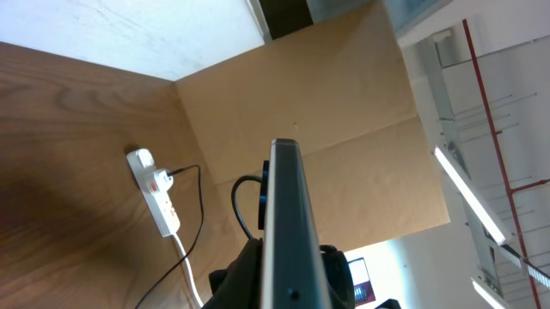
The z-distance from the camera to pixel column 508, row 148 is 2.66 metres.
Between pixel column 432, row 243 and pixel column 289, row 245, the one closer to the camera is pixel column 289, row 245.
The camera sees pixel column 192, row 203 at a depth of 0.83 metres.
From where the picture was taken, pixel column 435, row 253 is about 3.35 metres away.
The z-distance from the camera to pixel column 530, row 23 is 2.45 metres.
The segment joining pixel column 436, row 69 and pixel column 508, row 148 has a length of 1.03 metres.
